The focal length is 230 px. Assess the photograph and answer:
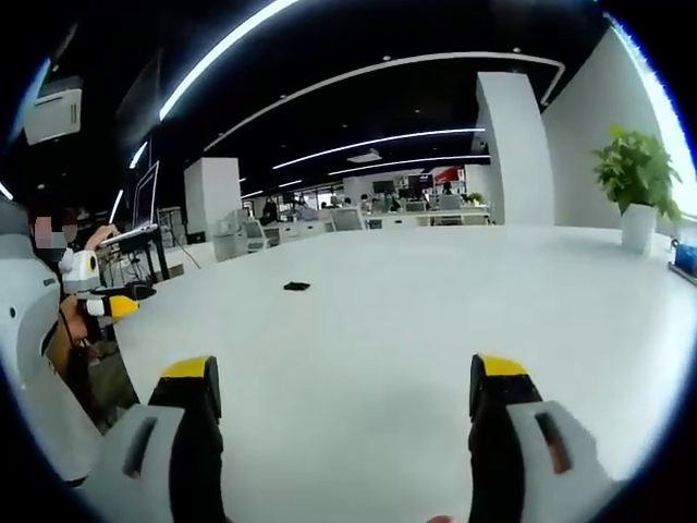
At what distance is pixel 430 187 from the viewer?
5017 mm

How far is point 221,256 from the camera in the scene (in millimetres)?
4355

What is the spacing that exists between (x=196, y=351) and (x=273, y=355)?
0.313 ft

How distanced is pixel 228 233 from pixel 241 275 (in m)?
4.17

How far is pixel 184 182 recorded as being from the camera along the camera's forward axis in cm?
440.6

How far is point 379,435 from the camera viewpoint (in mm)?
103

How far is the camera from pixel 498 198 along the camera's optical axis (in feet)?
8.10

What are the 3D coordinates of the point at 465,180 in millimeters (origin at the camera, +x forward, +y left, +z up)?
(4611, -2736, 1884)

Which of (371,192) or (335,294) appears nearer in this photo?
(335,294)

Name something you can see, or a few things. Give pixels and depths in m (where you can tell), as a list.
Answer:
- plant (635, 186)
- buckle (297, 287): 0.418 m

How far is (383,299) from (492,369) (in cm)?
25.2

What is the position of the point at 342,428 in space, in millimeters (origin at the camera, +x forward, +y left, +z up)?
(111, 3, -99)

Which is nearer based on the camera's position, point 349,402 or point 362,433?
point 362,433

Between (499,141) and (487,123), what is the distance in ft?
1.46

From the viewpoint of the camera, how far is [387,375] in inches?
6.34

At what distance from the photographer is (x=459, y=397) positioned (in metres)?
0.12

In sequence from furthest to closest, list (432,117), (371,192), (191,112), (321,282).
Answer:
(371,192) → (432,117) → (191,112) → (321,282)

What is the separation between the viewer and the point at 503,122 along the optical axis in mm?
1970
